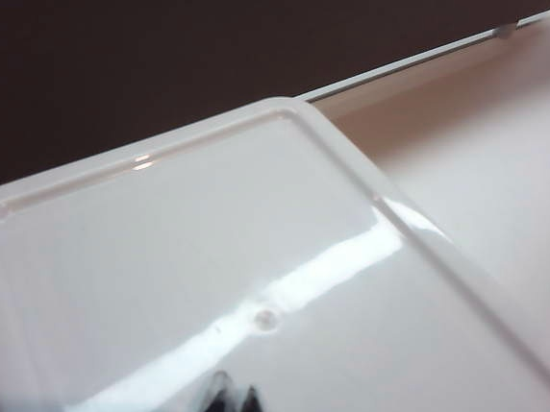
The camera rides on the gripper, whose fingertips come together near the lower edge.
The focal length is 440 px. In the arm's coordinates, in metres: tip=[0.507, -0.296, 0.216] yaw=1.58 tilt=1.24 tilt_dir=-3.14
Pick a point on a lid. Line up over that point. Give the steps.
Lid: at (80, 244)
Where the gripper would land: below the image
Error right in the image ≈ -0.049 m
Error up in the image ≈ 0.045 m
Image right, in the arm's axes = (cos(yaw), sin(yaw)) = (cos(1.58), sin(1.58)) = (-0.009, 1.000)
Image up, in the arm's axes = (-sin(yaw), cos(yaw)) = (-1.000, -0.009)
Move = error right * image right + error up * image up = -0.049 * (-0.009, 1.000) + 0.045 * (-1.000, -0.009) = (-0.045, -0.049) m
Goal = tip + move = (0.507, -0.296) + (-0.045, -0.049) = (0.462, -0.345) m
Distance to move = sqrt((-0.045)^2 + (-0.049)^2) = 0.067 m
Lined up before moving (within 0.02 m)? 0.067 >= 0.02, so no
